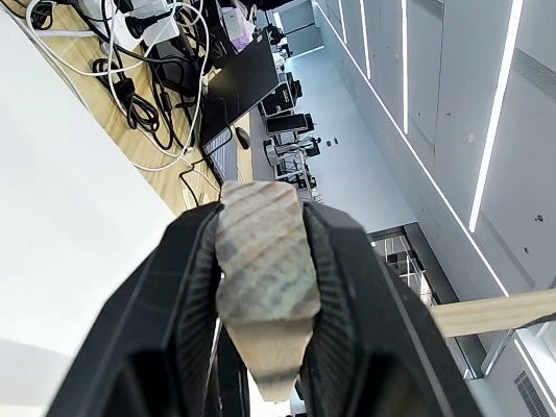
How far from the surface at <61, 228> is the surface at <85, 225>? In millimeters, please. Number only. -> 34
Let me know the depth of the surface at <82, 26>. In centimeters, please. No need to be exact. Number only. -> 44
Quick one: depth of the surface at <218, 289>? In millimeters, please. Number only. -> 71
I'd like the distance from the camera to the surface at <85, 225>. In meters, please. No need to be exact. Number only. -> 0.35
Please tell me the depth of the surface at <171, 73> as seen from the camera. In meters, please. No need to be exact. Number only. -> 0.67
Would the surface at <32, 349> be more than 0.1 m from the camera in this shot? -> yes
